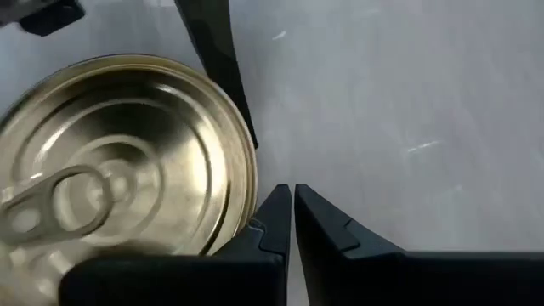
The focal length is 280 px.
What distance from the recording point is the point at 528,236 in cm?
13.1

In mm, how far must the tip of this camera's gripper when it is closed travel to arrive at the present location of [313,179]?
31

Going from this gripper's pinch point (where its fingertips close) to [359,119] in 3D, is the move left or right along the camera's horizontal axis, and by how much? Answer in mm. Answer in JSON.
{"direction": "right", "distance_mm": 35}

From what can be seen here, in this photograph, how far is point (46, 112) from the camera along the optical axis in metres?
0.081

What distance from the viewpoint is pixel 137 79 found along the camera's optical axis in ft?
0.282

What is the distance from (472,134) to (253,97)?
116 millimetres

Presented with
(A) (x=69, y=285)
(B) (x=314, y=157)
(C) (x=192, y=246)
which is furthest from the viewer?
(B) (x=314, y=157)

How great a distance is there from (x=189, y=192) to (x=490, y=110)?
15.8 centimetres

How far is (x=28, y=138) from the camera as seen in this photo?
0.081 meters

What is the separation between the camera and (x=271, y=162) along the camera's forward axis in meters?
0.139

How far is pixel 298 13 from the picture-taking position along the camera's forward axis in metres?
0.162

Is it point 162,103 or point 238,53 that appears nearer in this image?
point 162,103

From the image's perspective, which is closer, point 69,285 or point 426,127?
point 69,285

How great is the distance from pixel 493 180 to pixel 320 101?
0.095m

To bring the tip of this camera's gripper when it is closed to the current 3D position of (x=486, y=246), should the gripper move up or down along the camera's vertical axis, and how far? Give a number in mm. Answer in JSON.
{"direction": "down", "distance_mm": 26}

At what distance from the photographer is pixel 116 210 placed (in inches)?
3.26

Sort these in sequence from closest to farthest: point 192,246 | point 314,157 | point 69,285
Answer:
point 69,285
point 192,246
point 314,157

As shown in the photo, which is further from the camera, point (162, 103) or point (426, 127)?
point (426, 127)

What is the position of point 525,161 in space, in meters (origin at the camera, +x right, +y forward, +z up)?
(0.129, 0.140, -0.004)

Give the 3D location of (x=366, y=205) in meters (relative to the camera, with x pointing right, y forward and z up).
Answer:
(0.046, 0.134, -0.025)

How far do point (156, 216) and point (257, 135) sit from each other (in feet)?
0.231

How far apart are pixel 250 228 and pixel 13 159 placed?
0.074 metres

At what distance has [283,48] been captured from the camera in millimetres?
156

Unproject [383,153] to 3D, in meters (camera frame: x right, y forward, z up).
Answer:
(0.057, 0.141, 0.000)

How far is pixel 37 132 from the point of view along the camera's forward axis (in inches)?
3.22

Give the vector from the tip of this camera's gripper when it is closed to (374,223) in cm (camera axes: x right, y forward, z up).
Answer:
(3.9, 2.3, -1.5)

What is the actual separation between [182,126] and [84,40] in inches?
4.66
